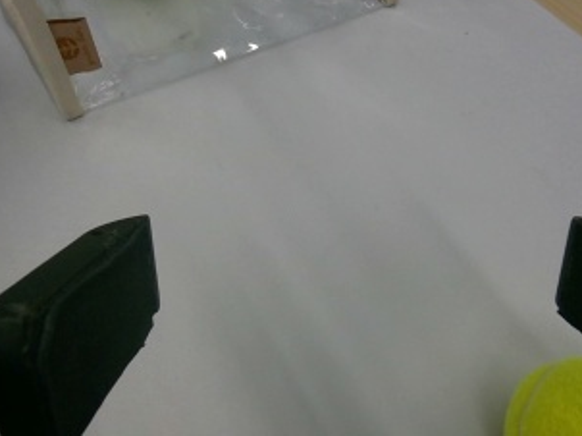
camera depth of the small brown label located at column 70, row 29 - 0.21 metres.
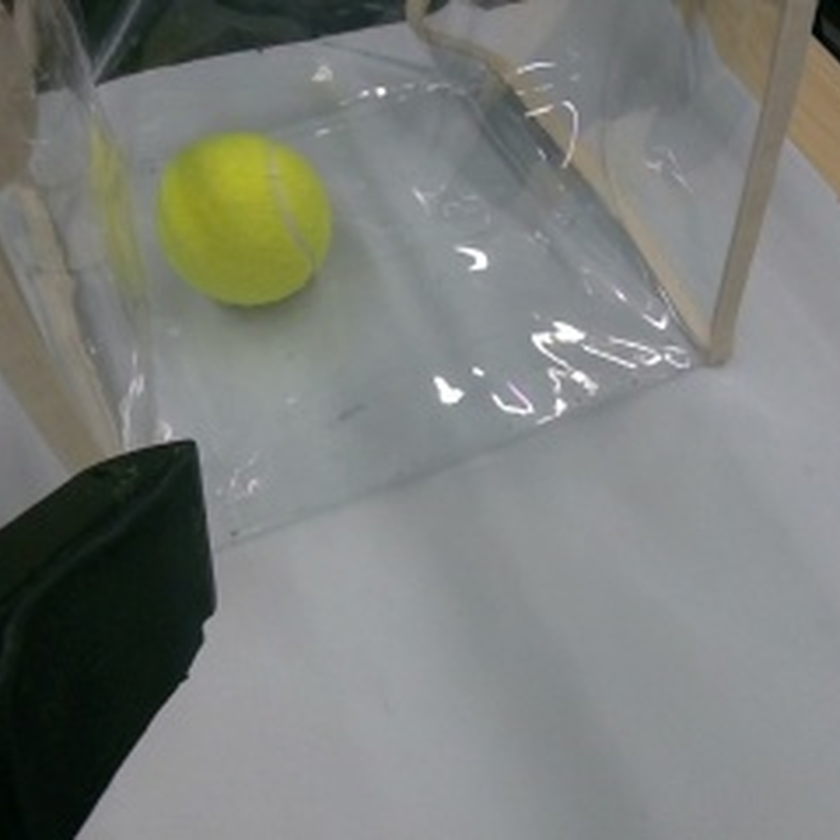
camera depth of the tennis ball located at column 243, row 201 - 0.28 metres.
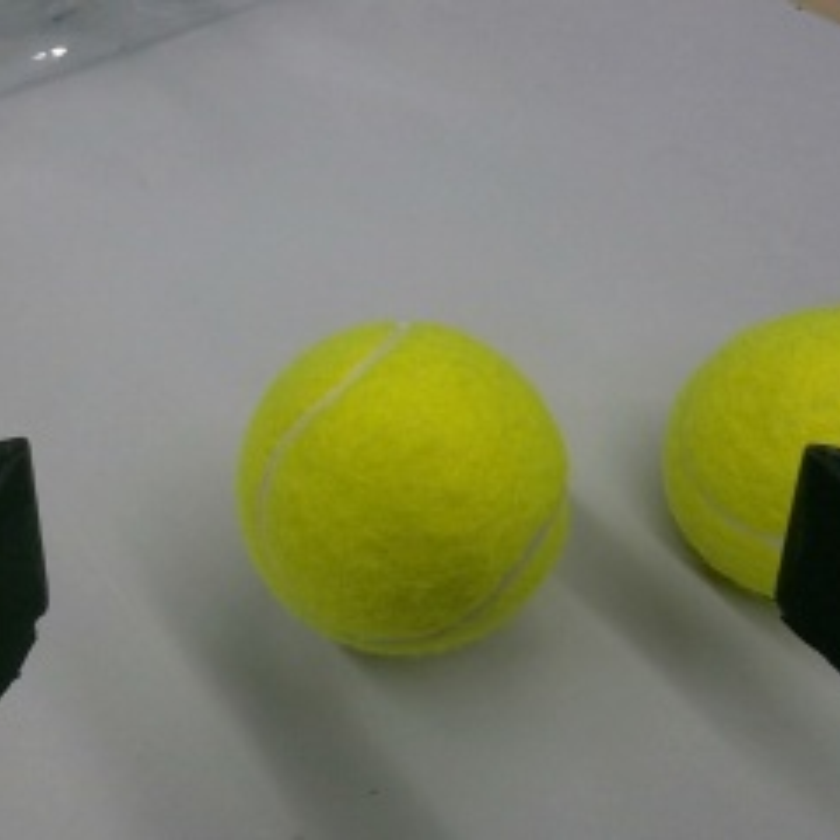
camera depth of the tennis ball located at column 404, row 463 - 0.13 metres.
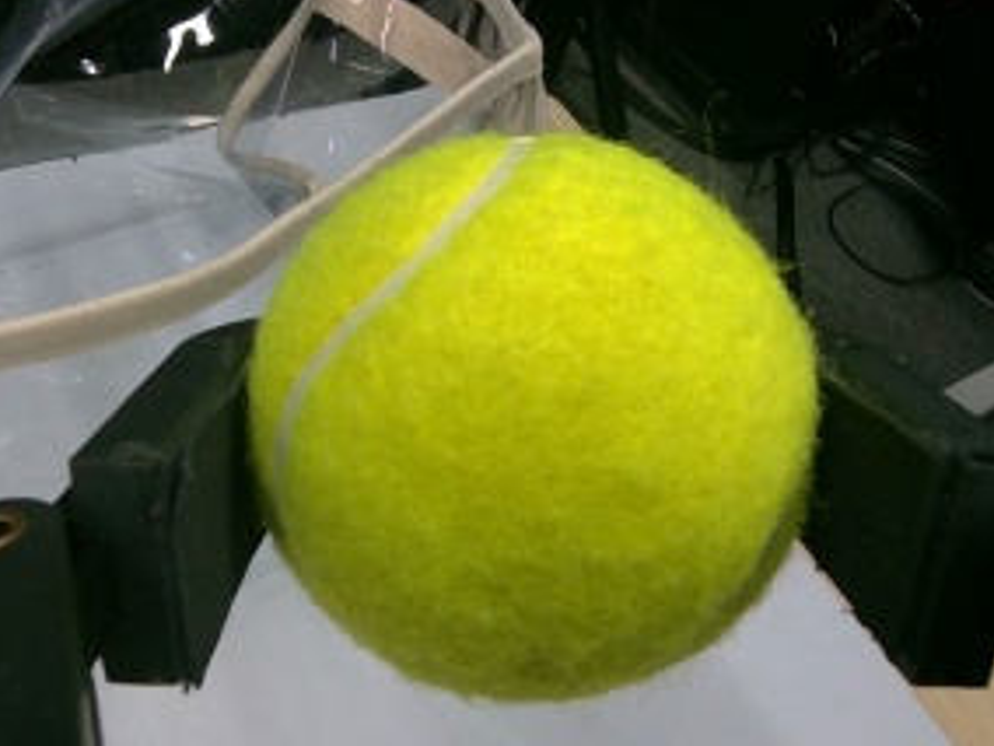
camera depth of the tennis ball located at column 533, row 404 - 0.07 metres.
